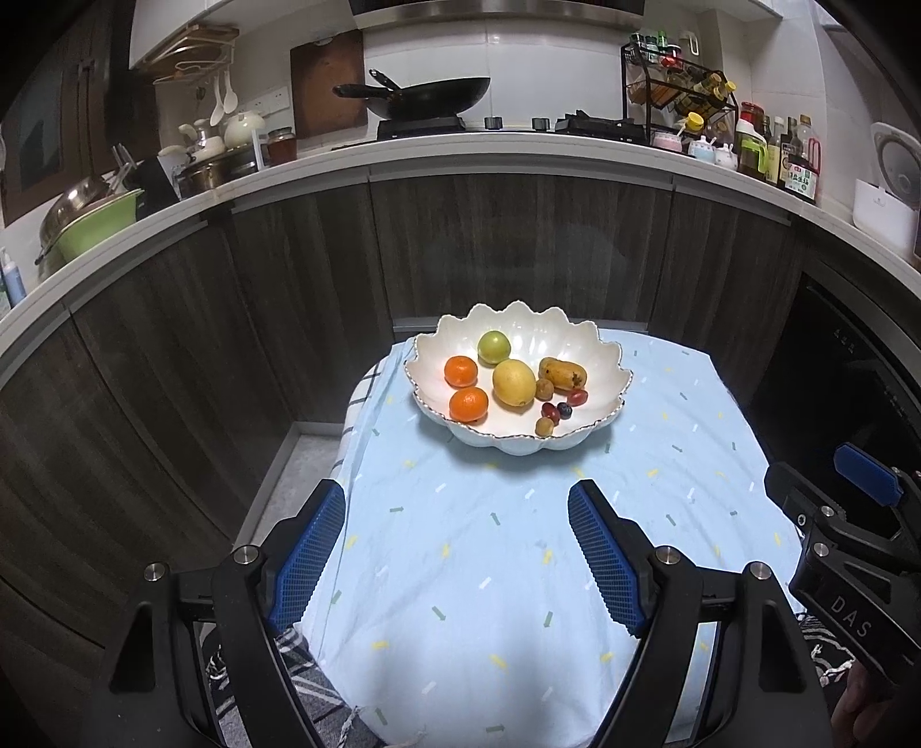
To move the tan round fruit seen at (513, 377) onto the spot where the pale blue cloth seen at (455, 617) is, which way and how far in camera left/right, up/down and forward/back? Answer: Left 7.0 centimetres / down 21.2 centimetres / back 16.5 centimetres
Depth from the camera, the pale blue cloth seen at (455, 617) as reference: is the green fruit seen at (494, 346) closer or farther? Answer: Farther
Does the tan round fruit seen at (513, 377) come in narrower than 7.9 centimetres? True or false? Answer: True
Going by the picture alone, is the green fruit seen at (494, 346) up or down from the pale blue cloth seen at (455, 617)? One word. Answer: Up
